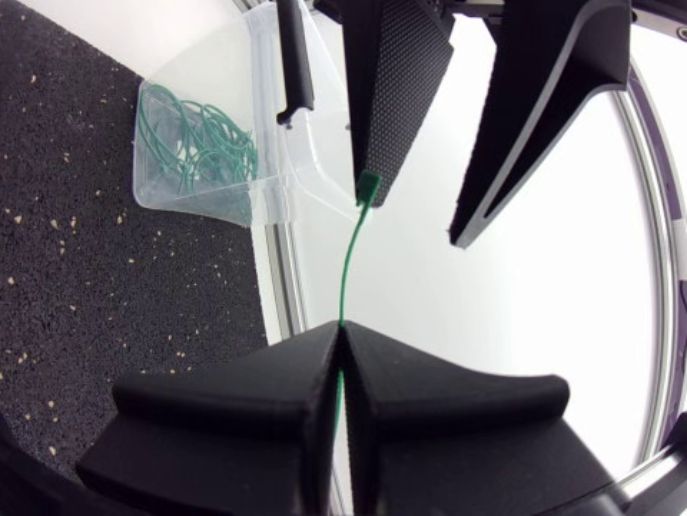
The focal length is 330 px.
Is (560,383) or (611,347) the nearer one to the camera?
(560,383)

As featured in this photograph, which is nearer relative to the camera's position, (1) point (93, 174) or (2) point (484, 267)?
(1) point (93, 174)

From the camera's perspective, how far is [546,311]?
49.6 cm

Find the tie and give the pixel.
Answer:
(368, 191)

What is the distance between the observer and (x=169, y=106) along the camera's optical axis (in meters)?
0.228

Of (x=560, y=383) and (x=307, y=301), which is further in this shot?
(x=307, y=301)

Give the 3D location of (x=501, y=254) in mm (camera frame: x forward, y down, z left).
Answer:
(515, -4, -272)

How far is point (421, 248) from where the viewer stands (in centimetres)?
54.6

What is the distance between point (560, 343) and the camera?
1.599ft

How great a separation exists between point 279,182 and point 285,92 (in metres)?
0.069

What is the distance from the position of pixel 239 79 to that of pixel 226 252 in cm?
23.8

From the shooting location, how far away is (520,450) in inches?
1.33

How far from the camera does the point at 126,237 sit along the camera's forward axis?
0.232 m

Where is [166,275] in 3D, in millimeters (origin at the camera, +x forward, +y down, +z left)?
(279, 19, 169)

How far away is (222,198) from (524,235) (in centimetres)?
48.6

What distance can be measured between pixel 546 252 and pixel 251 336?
500mm

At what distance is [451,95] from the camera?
1.744ft

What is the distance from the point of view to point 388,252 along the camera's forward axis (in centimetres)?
55.7
